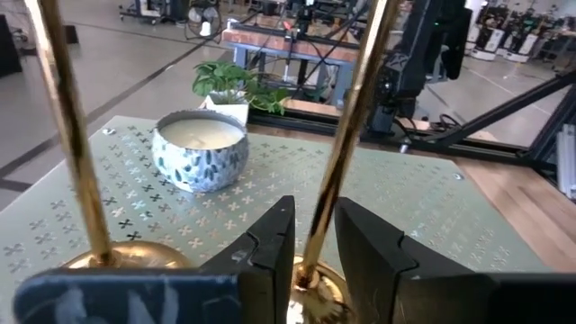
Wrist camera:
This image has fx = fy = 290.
### tool tip to the cream cup near (200,148), distance please
Around 104 millimeters

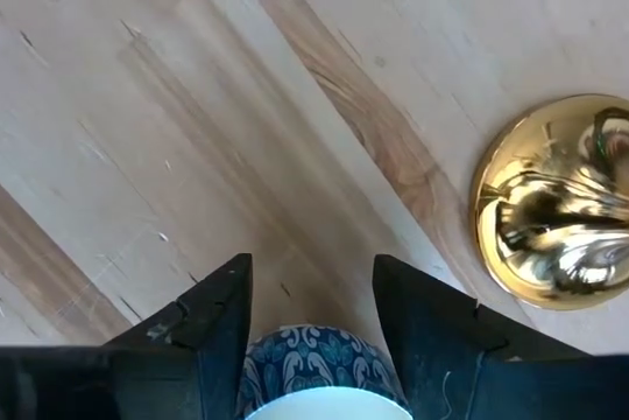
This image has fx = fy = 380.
### tool tip to the cup near (315,373), distance please
Around 31 millimeters

